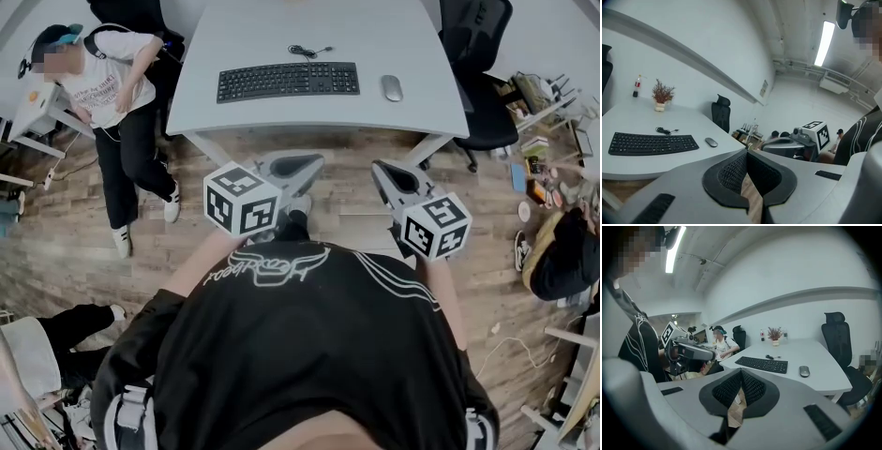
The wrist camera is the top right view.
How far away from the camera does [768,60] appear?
2.10 metres

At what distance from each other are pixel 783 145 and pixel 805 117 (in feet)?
9.50

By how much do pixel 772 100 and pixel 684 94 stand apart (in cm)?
287.6

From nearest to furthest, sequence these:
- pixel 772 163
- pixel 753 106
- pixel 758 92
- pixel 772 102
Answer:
1. pixel 772 163
2. pixel 758 92
3. pixel 753 106
4. pixel 772 102

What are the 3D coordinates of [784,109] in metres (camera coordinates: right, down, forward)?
(1.576, -0.116, 2.646)

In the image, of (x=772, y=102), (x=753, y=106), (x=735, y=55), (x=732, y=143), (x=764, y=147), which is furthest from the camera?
(x=772, y=102)

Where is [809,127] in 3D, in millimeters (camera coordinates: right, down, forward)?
(184, 43, 168)

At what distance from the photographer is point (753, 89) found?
2.01 meters

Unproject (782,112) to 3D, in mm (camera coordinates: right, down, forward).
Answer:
(1507, 36, 2642)

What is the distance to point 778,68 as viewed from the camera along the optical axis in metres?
2.62

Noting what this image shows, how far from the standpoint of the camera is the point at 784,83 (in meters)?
2.82

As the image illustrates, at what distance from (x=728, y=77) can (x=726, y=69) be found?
0.17 m

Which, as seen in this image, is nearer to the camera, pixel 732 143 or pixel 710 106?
pixel 732 143

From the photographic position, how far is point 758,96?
2372 mm

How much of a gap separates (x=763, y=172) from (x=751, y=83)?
195.1 centimetres

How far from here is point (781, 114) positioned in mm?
2662

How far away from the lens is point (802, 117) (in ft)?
7.42

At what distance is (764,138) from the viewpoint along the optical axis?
2779mm

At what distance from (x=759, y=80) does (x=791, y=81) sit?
1589 millimetres

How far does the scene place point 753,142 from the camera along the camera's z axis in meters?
2.46

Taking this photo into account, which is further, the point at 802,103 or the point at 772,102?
the point at 772,102

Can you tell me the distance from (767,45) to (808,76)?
6.434ft

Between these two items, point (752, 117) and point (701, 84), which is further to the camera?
point (752, 117)
